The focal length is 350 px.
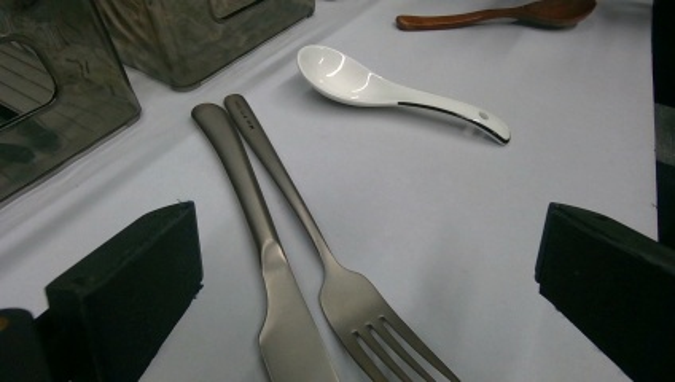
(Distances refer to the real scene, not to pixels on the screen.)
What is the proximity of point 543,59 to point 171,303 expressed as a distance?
0.307 meters

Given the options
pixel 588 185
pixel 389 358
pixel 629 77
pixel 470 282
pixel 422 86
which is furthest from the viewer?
pixel 629 77

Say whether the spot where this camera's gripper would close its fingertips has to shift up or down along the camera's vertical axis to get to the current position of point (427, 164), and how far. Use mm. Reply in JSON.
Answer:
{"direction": "up", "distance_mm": 20}

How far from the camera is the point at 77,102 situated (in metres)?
0.161

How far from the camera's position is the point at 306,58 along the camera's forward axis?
206mm

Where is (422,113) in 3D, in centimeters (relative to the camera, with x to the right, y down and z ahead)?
(5.4, -4.7, 21.5)

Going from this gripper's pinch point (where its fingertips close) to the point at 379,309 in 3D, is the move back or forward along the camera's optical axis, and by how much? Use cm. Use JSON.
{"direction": "forward", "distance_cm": 2.0}

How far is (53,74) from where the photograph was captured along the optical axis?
14.8 cm

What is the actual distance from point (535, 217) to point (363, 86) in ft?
0.392

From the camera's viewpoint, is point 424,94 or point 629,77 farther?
point 629,77

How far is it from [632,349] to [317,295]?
9.6 cm

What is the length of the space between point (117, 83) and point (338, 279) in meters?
0.149

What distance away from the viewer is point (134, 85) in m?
0.214

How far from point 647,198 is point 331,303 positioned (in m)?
0.178

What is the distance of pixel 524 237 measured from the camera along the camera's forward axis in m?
0.160

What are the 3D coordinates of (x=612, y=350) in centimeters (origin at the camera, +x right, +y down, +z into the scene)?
(5.5, 3.2, 6.8)

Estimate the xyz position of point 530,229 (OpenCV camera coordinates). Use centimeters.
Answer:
(9.3, 1.9, 16.3)

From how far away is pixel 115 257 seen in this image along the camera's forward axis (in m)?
0.059

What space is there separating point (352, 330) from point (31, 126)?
162 millimetres

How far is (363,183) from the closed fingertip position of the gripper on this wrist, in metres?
0.063

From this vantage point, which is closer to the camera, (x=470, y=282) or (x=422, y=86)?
(x=470, y=282)

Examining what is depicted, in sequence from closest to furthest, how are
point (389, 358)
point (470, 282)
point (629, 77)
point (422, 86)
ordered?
1. point (389, 358)
2. point (470, 282)
3. point (422, 86)
4. point (629, 77)

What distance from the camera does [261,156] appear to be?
0.179m

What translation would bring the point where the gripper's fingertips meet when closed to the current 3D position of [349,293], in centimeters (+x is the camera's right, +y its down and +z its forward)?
(-0.5, 3.4, 2.3)

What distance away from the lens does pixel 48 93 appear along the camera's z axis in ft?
0.488

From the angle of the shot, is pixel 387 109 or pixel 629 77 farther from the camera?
pixel 629 77

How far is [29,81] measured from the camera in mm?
142
